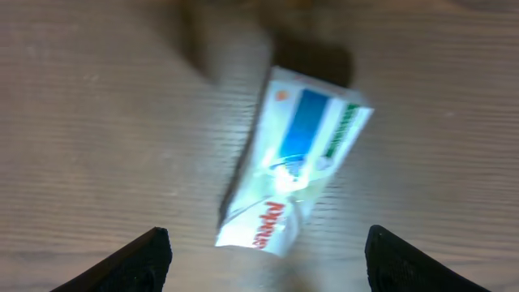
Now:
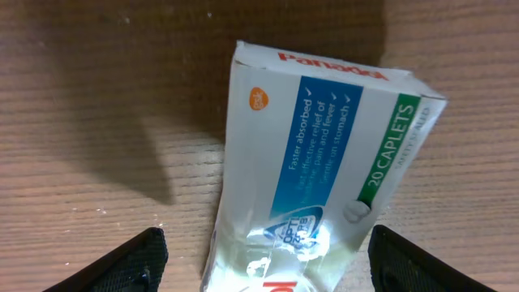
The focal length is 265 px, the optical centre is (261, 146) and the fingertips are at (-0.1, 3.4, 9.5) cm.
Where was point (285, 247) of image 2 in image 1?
[282, 181]
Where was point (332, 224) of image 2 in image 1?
[309, 169]
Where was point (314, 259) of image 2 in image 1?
[297, 190]
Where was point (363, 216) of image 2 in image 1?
[325, 168]
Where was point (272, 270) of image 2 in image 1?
[272, 193]
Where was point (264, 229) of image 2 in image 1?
[272, 167]
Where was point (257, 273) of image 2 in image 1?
[263, 194]
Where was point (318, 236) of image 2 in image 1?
[300, 175]
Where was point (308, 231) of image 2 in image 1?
[295, 171]
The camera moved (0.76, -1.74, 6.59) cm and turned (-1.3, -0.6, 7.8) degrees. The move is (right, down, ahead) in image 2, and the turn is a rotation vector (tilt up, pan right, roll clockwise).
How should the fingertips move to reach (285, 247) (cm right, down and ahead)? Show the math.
In image 1: (282, 181)
Lens distortion: small
Corrected for the turn = (282, 181) rotated by (1.3, 0.6, -7.8) degrees = (289, 172)
Shift in y = 172 - 247 = -75 px
Pixels from centre = 172 - 146 = 26 px
Depth = (focal length × move down - pixels from centre × move ahead) / shift = (265 × (-1.74) - 26 × 6.59) / (-75) = (-461.1 - 171.34) / (-75) = -632.44 / (-75) = 8.4 cm
Right of the camera = (x - centre x) × depth / focal length = (285 - 261) × 8.4 / 265 = 0.8 cm
Down from the camera = (y - centre y) × depth / focal length = (247 - 146) × 8.4 / 265 = 3.2 cm
Offset = (right, down, depth) - fingertips = (0.8, 3.2, 8.4) - (-0.1, 3.4, 9.5) = (0.9, -0.2, -1.1) cm
Between the fingers? yes
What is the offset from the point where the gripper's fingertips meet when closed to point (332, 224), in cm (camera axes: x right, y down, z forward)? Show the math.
In image 1: (309, 169)
Lens distortion: small
Corrected for the turn = (309, 169) rotated by (1.3, 0.6, -7.8) degrees = (314, 156)
Shift in y = 156 - 224 = -68 px
Pixels from centre = 156 - 146 = 10 px
Depth = (focal length × move down - pixels from centre × move ahead) / shift = (265 × (-1.74) - 10 × 6.59) / (-68) = (-461.1 - 65.9) / (-68) = -527 / (-68) = 7.8 cm
Right of the camera = (x - centre x) × depth / focal length = (332 - 261) × 7.8 / 265 = 2.1 cm
Down from the camera = (y - centre y) × depth / focal length = (224 - 146) × 7.8 / 265 = 2.3 cm
Offset = (right, down, depth) - fingertips = (2.1, 2.3, 7.8) - (-0.1, 3.4, 9.5) = (2.2, -1.1, -1.7) cm
Between the fingers? maybe
